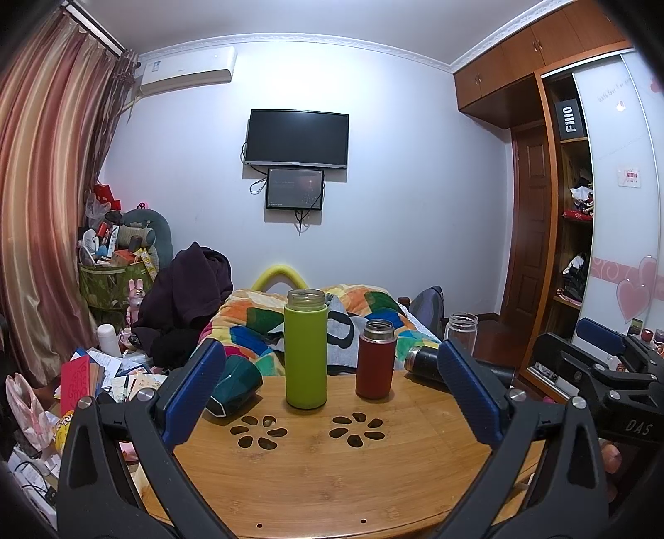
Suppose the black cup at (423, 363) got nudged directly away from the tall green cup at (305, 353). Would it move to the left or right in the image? right
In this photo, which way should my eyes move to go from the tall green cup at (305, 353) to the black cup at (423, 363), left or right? right
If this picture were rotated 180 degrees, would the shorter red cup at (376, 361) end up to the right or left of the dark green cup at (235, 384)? left
